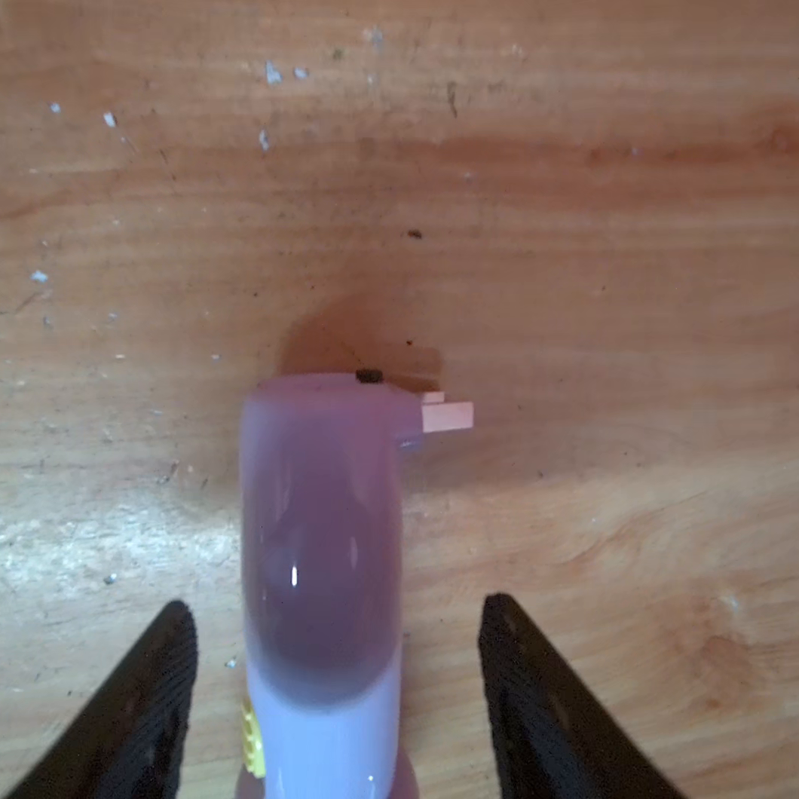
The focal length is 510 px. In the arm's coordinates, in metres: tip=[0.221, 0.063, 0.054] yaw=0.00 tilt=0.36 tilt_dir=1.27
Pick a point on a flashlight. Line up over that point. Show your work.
Flashlight: pixel (319, 523)
Going straight down, the gripper lands at: (339, 603)
Error right in the image ≈ -0.004 m
Error up in the image ≈ 0.015 m
Image right, in the arm's axes = (cos(yaw), sin(yaw)) = (cos(0.00), sin(0.00)) = (1.000, 0.000)
Image up, in the arm's axes = (-sin(yaw), cos(yaw)) = (0.000, 1.000)
Move = error right · image right + error up · image up = -0.004 · (1.000, 0.000) + 0.015 · (0.000, 1.000) = (-0.004, 0.015) m
Goal = tip + move = (0.221, 0.063) + (-0.004, 0.015) = (0.217, 0.078) m
Length of the move = √((-0.004)² + 0.015²) = 0.016 m
Lined up to begin with (within 0.02 m)? 0.016 < 0.02, so yes
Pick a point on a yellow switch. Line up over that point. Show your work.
Yellow switch: pixel (251, 734)
Going straight down, the gripper lands at: (339, 603)
Error right in the image ≈ -0.018 m
Error up in the image ≈ -0.033 m
Image right, in the arm's axes = (cos(yaw), sin(yaw)) = (cos(0.00), sin(0.00)) = (1.000, 0.000)
Image up, in the arm's axes = (-sin(yaw), cos(yaw)) = (0.000, 1.000)
Move = error right · image right + error up · image up = -0.018 · (1.000, 0.000) + (-0.033) · (0.000, 1.000) = (-0.018, -0.033) m
Goal = tip + move = (0.221, 0.063) + (-0.018, -0.033) = (0.203, 0.030) m
Length of the move = √((-0.018)² + (-0.033)²) = 0.038 m
Lined up to begin with (within 0.02 m)? 0.038 ≥ 0.02, so no
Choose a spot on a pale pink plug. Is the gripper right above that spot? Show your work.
Pale pink plug: pixel (447, 414)
Going straight down, the gripper lands at: (339, 603)
Error right in the image ≈ 0.032 m
Error up in the image ≈ 0.027 m
Image right, in the arm's axes = (cos(yaw), sin(yaw)) = (cos(0.00), sin(0.00)) = (1.000, 0.000)
Image up, in the arm's axes = (-sin(yaw), cos(yaw)) = (0.000, 1.000)
Move = error right · image right + error up · image up = 0.032 · (1.000, 0.000) + 0.027 · (0.000, 1.000) = (0.032, 0.027) m
Goal = tip + move = (0.221, 0.063) + (0.032, 0.027) = (0.253, 0.090) m
Length of the move = √(0.032² + 0.027²) = 0.042 m
Lined up (within 0.02 m)? 0.042 ≥ 0.02, so no
